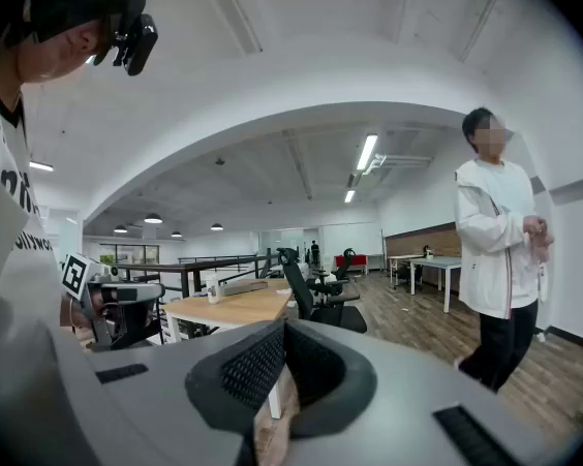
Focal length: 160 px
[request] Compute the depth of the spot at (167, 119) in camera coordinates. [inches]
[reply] 55.2 in.
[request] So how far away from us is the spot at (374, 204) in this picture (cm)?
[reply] 543.8 cm.
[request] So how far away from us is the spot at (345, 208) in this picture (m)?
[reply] 5.461 m.
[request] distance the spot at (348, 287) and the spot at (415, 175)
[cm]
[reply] 338.0 cm.
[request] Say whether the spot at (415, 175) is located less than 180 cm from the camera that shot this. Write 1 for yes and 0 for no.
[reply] 0
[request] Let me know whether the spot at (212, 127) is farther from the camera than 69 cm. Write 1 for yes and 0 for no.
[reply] 1
